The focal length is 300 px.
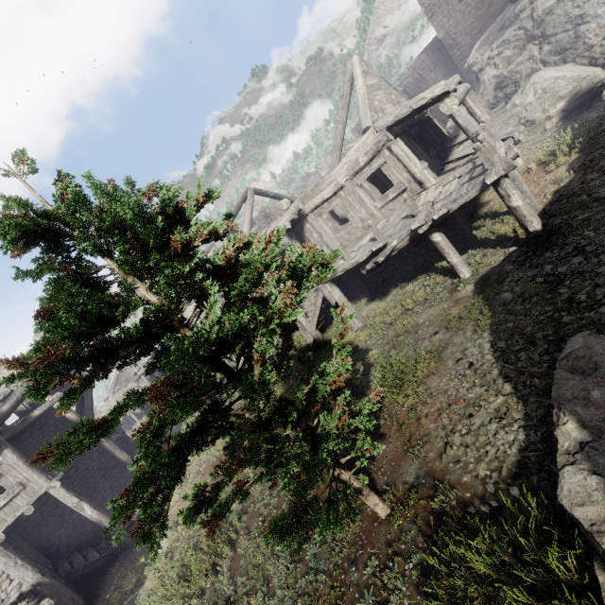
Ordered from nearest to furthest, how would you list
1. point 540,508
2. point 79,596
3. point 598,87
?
point 540,508
point 79,596
point 598,87

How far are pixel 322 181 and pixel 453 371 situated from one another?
30.4 ft

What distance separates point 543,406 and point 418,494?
2.67 meters

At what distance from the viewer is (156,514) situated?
3.77 metres

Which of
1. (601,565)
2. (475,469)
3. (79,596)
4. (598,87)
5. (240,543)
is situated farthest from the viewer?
(598,87)

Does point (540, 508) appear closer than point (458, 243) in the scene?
Yes

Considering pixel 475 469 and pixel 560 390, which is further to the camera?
pixel 475 469

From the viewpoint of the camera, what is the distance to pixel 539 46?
15047 millimetres

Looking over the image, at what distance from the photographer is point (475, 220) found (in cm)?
1268

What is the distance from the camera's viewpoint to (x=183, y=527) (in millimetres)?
11070

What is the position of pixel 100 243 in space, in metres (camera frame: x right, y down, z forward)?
(-2.54, -0.74, 3.81)

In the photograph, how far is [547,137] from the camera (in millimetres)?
13680

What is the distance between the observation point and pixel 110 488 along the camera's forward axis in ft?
56.2

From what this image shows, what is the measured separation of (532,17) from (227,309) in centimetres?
2168

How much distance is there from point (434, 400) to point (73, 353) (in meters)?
6.92

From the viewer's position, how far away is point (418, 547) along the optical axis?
4934mm

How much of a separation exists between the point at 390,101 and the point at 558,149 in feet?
23.7

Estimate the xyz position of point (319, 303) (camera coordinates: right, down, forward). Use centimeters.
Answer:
(74, 6, 1358)

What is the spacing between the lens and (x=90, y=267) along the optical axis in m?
4.20

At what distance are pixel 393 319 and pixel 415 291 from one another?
140 centimetres

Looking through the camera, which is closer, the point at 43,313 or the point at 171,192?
the point at 43,313

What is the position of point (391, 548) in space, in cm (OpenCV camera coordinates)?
(153, 420, 516)

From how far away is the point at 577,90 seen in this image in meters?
13.3
